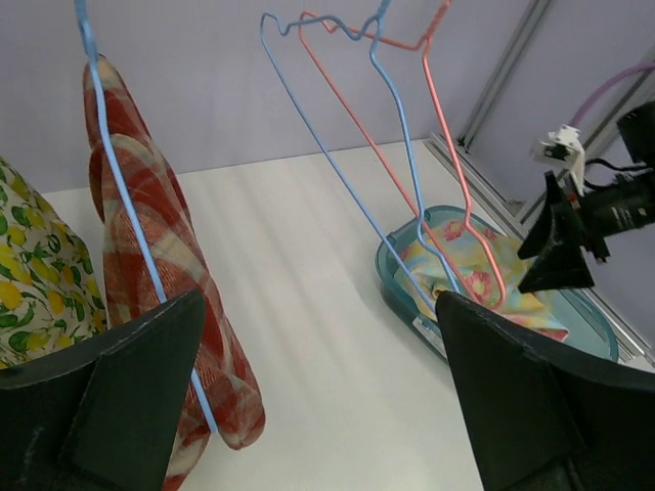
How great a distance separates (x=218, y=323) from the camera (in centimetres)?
30.8

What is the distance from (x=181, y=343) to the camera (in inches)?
4.88

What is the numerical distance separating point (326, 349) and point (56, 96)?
1.736 feet

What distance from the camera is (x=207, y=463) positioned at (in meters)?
0.472

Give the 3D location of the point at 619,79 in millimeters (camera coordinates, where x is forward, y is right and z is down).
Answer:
(656, 484, -283)

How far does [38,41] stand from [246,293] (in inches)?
16.83

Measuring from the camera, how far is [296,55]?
66.9 centimetres

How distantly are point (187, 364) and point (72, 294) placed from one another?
327 millimetres

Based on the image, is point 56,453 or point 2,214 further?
point 2,214

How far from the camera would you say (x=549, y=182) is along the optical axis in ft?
1.611

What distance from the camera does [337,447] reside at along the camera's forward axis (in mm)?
509

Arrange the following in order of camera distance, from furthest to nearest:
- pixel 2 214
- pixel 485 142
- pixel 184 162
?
1. pixel 485 142
2. pixel 184 162
3. pixel 2 214

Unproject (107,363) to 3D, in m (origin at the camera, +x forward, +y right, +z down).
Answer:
(0.083, -0.046, 0.024)

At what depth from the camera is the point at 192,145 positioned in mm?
720

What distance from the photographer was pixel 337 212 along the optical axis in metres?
0.774

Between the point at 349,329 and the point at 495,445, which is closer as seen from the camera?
the point at 495,445

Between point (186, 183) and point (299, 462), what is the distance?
0.518 m

